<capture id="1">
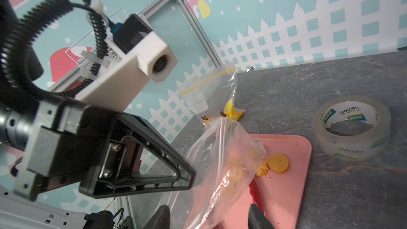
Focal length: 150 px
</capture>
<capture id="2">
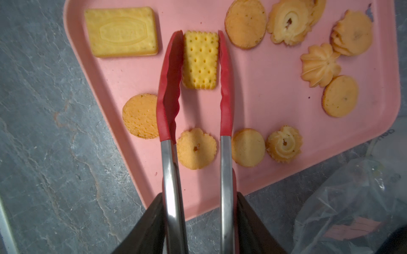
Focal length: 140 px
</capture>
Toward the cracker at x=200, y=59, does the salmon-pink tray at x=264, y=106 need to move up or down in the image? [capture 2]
up
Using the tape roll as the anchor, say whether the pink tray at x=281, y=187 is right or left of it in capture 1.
left
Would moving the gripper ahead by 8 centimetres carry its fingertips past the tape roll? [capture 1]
Nope
